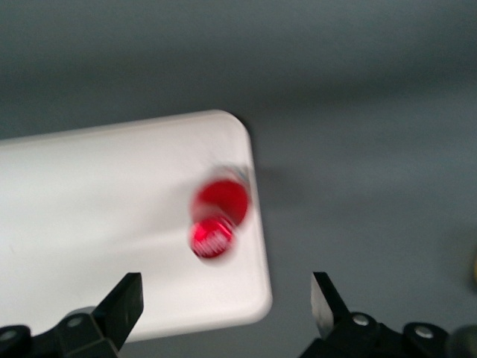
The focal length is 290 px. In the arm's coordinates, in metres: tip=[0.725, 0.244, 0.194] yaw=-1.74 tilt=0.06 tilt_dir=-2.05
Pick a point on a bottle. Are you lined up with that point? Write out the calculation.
Bottle: pixel (216, 219)
Spot straight below the gripper: (224, 227)
Offset right in the picture ≈ -0.007 m
Offset up in the picture ≈ 0.006 m
Picture right, in the arm's axes = (cos(yaw), sin(yaw)) = (cos(-1.74), sin(-1.74)) = (-0.168, -0.986)
Picture up, in the arm's axes = (-sin(yaw), cos(yaw)) = (0.986, -0.168)
Move = offset right × picture right + offset up × picture up = -0.007 × (-0.168, -0.986) + 0.006 × (0.986, -0.168) = (0.007, 0.006) m
Goal = tip + move = (0.725, 0.244) + (0.007, 0.006) = (0.732, 0.250) m
Length of the move = √(0.007² + 0.006²) = 0.009 m
Lined up (within 0.02 m)? 0.009 < 0.02, so yes
